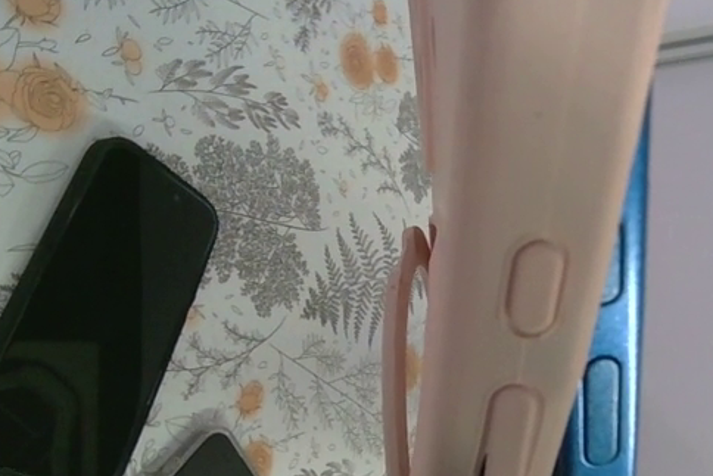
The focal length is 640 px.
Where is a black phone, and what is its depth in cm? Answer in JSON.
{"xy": [61, 388], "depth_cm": 26.5}
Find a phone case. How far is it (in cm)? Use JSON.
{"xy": [3, 329], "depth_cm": 24.8}
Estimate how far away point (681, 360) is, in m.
0.75
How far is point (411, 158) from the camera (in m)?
0.53
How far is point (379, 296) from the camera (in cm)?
48.9
